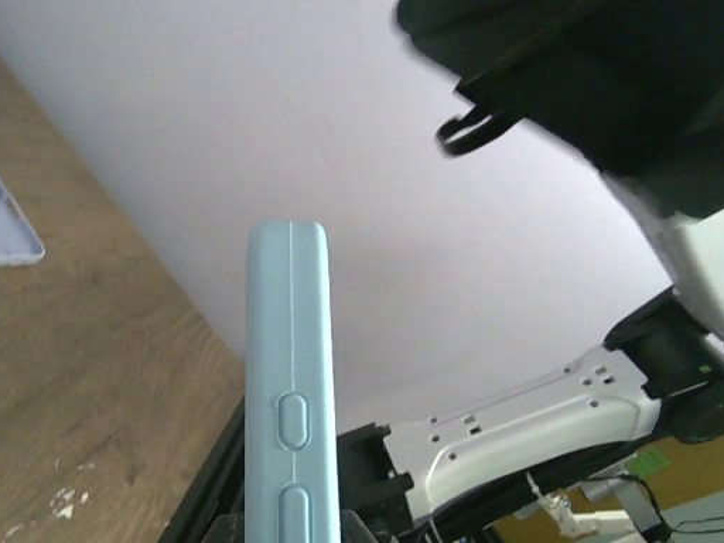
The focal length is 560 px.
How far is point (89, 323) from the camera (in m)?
0.485
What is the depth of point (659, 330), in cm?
41.8
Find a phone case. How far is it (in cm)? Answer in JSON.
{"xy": [293, 530], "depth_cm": 6.9}
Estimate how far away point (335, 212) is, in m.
0.696
